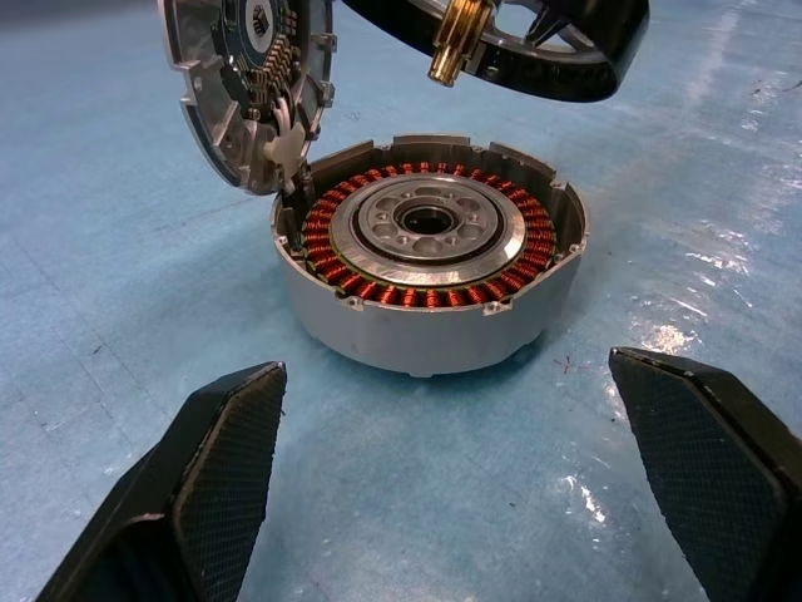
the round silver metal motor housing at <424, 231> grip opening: 8.4 centimetres
